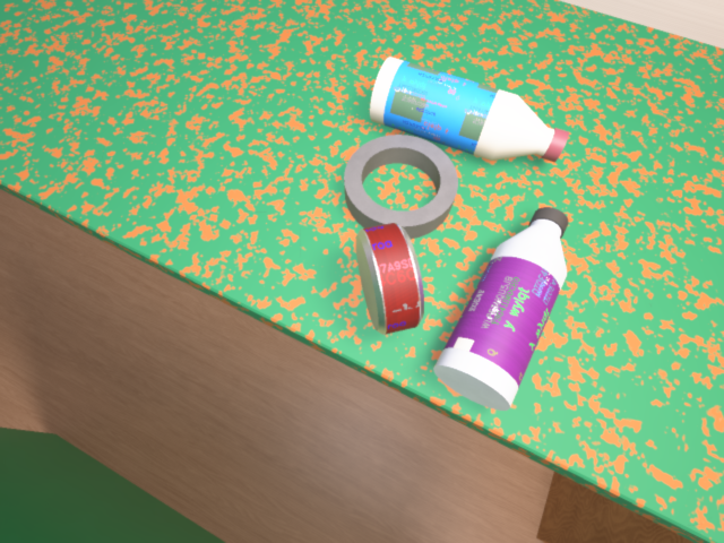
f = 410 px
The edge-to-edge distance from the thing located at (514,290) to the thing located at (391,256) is 1 inch.
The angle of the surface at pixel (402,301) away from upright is 42 degrees.
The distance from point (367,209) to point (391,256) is 4 inches.
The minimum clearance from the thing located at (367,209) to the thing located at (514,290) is 2 inches.
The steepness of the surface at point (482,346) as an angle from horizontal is 17 degrees.
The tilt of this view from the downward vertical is 26 degrees.
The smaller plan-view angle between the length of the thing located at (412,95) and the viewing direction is 68 degrees.
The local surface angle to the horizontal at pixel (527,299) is 11 degrees.
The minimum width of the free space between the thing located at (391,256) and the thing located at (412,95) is 5 inches.
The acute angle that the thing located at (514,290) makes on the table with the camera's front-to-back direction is 30 degrees.
